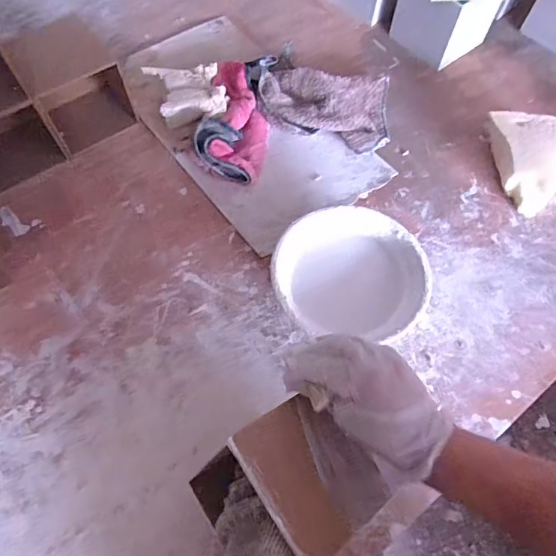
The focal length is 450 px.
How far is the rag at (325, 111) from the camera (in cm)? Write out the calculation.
Edges: (260, 101), (385, 115)
Real span ≈ 18.0 cm
Span in pixels = √((385 − 260)² + (115 − 101)²) = 126 px
Distance from the camera = focal length × real span / span in pixels = 450 × 18.0 / 126 = 64.3 cm
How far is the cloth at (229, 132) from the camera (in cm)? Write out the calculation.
Edges: (262, 58), (245, 184)
Real span ≈ 17.6 cm
Span in pixels = √((262 − 245)² + (184 − 58)²) = 127 px
Distance from the camera = focal length × real span / span in pixels = 450 × 17.6 / 127 = 62.4 cm
